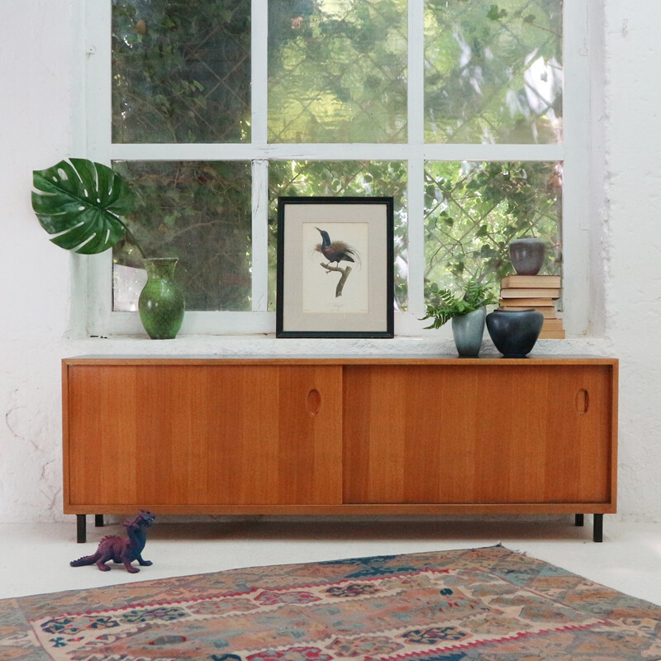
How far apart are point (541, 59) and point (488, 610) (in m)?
2.47

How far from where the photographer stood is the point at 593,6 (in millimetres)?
3500

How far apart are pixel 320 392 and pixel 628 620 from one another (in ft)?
4.30

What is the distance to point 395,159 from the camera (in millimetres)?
3553

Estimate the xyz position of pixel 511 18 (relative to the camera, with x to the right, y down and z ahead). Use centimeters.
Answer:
(82, -141, 356)

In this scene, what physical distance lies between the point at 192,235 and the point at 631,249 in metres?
1.93

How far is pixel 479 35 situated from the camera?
355 centimetres

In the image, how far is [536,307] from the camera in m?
3.31

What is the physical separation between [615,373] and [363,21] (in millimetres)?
1908

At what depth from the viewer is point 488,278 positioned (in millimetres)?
3584

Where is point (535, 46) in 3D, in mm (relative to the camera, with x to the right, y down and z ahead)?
(931, -1288, 3561)

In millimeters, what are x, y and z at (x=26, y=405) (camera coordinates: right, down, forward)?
(-1305, 321, 3373)

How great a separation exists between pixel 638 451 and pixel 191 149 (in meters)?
2.37

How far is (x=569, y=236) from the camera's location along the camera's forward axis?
3.55 m

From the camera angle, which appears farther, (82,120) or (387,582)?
(82,120)

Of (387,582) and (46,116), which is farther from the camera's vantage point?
(46,116)

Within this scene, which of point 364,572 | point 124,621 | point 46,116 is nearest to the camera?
point 124,621

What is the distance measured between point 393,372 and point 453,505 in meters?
0.55

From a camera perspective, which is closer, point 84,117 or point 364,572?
point 364,572

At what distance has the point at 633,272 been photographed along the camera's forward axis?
3.38 meters

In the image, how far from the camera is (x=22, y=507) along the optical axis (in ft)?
11.1

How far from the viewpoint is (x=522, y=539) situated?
3.09 metres

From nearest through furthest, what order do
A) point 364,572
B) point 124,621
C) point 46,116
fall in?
point 124,621 < point 364,572 < point 46,116
